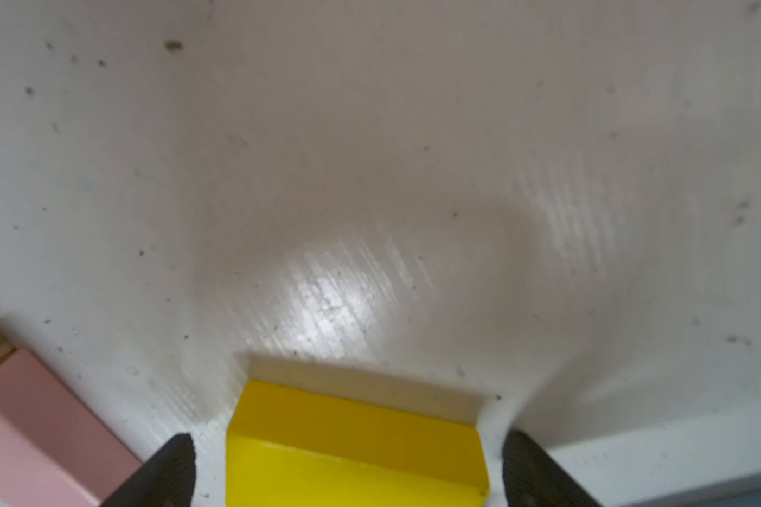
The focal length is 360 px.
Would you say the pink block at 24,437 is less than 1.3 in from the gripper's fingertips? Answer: No.
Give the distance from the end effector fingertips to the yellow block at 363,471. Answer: 12 mm.
